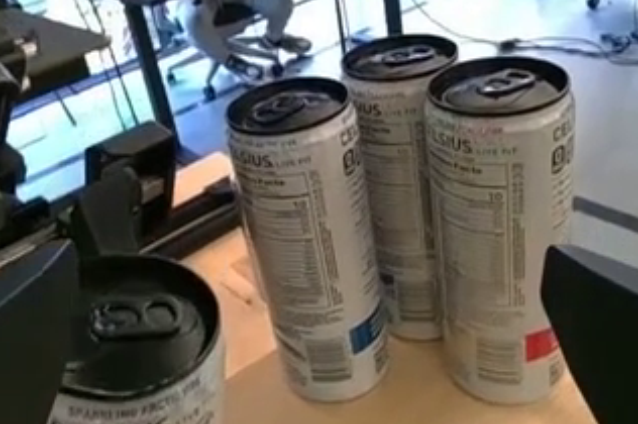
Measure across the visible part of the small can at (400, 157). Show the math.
Physical size ≈ 16.0 cm
Edges: (400, 37), (400, 336)
Apparent size = 336 − 37 = 299 px
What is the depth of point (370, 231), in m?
0.30
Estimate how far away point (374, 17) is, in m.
3.77
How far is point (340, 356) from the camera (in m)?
0.32
